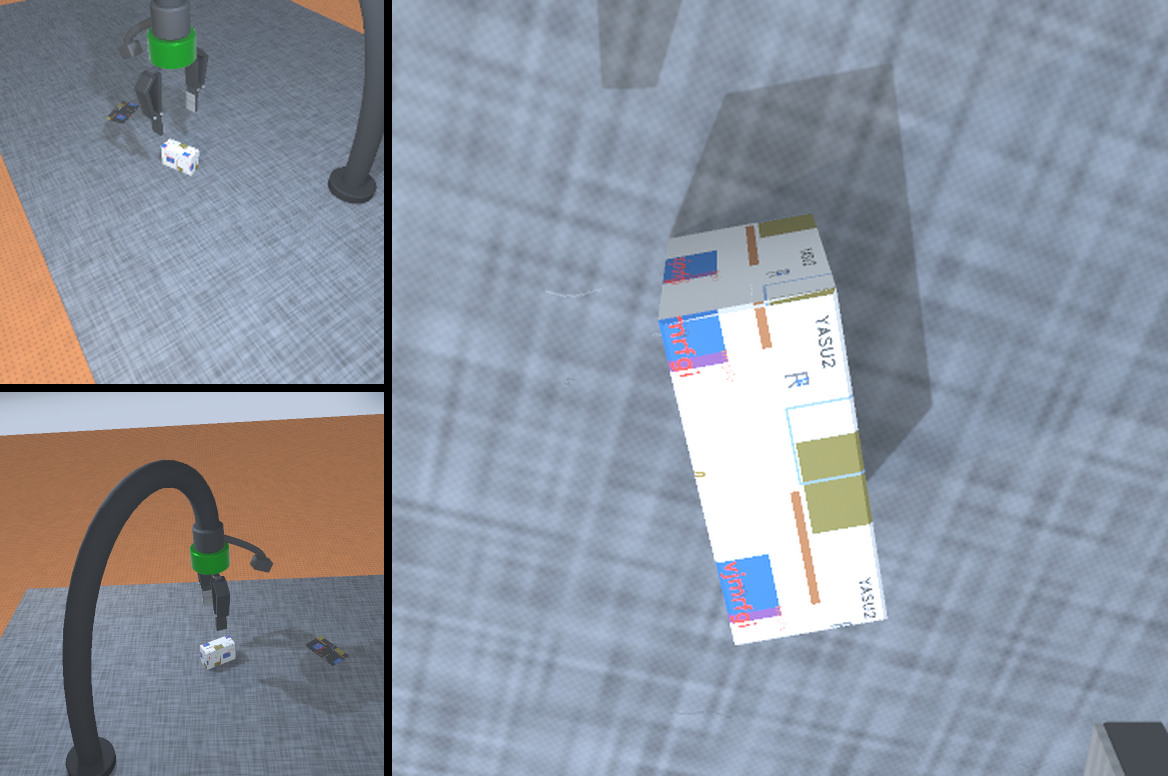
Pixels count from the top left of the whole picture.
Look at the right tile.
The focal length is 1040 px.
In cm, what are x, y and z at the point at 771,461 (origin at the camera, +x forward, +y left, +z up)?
(19.3, 0.2, -1.4)

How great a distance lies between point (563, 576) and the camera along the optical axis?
0.855ft

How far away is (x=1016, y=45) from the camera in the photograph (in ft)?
0.70

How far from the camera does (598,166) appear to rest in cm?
21.8

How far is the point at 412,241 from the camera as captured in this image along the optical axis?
0.22m

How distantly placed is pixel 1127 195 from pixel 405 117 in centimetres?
15.4

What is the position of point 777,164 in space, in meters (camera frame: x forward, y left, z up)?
(0.220, 0.001, 0.047)

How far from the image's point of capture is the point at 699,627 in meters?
0.27

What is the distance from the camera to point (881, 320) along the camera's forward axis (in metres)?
0.24

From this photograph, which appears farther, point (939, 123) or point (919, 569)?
point (919, 569)

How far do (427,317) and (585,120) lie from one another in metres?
0.06

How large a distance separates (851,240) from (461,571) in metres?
0.13

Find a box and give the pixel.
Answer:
(772, 427)

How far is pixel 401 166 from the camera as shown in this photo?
0.21 meters

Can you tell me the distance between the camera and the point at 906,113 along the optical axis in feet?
0.71

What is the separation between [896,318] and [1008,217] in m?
0.03

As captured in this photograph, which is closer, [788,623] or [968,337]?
[788,623]
